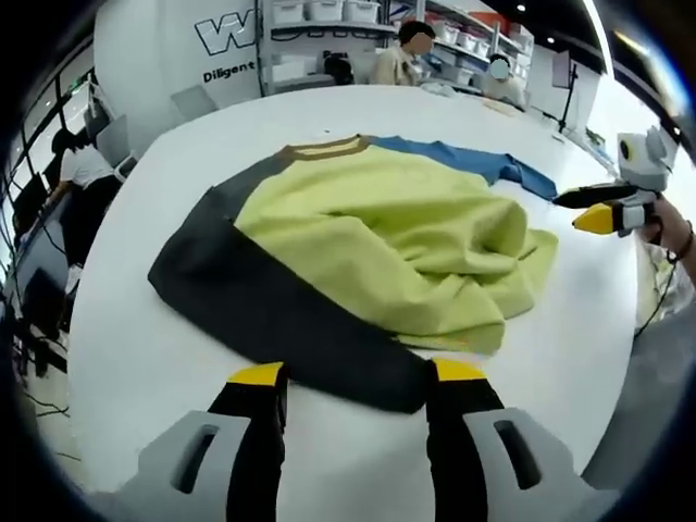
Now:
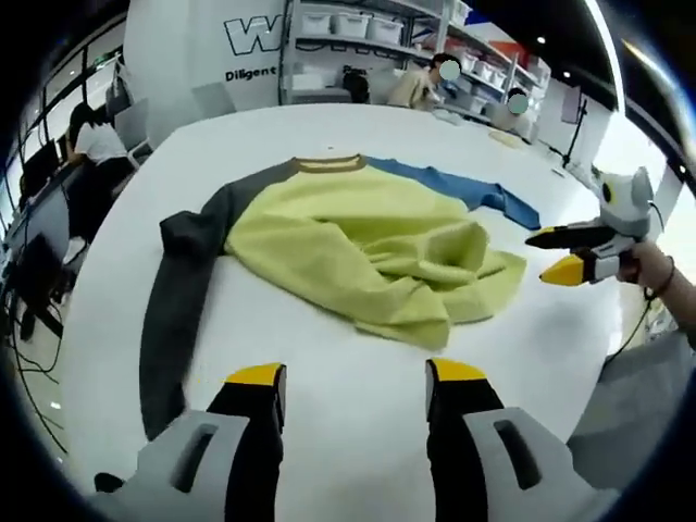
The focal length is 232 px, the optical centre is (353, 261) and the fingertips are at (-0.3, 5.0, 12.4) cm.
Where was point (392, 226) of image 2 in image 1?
[416, 214]
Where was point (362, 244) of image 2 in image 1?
[389, 238]
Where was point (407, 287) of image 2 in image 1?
[453, 287]
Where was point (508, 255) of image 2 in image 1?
[538, 232]
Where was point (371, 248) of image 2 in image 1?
[401, 243]
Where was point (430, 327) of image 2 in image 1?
[484, 331]
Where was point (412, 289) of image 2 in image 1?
[459, 289]
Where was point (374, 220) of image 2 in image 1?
[394, 208]
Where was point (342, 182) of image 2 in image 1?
[346, 167]
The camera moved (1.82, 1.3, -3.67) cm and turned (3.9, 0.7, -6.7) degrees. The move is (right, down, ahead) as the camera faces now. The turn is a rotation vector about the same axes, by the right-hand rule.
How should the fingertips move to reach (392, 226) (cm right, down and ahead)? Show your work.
Same point in image 1: (416, 214)
Lens distortion: too large to triangulate
Depth by eye ≈ 21.9 cm
Right of the camera = (x − centre x) × depth ÷ focal length = (392 − 353) × 21.9 ÷ 232 = 3.7 cm
Down from the camera = (y − centre y) × depth ÷ focal length = (226 − 261) × 21.9 ÷ 232 = -3.3 cm
From the fingertips = (right, down, depth) − fingertips = (3.7, -3.3, 21.9) − (-0.3, 5.0, 12.4) = (4.0, -8.3, 9.5) cm
If I closed now, would that point be between the fingertips? no
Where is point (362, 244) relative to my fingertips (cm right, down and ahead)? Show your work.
Same point in image 1: (389, 238)
Lens distortion: small
With the camera's turn undone = (389, 238) rotated by (-3.9, -0.7, 6.7) degrees = (387, 258)
Parallax in x = 387 − 362 = 25 px
Pixels from centre = 387 − 353 = 34 px
Depth = (focal length × move right − pixels from centre × move ahead) ÷ parallax = (232 × 1.82 − 34 × (-3.67)) ÷ 25 = (422.24 − (-124.78)) ÷ 25 = 547.02 ÷ 25 = 21.9 cm
Right of the camera = (x − centre x) × depth ÷ focal length = (362 − 353) × 21.9 ÷ 232 = 0.8 cm
Down from the camera = (y − centre y) × depth ÷ focal length = (244 − 261) × 21.9 ÷ 232 = -1.6 cm
From the fingertips = (right, down, depth) − fingertips = (0.8, -1.6, 21.9) − (-0.3, 5.0, 12.4) = (1.1, -6.6, 9.5) cm
If I closed now, would that point be between the fingertips? no
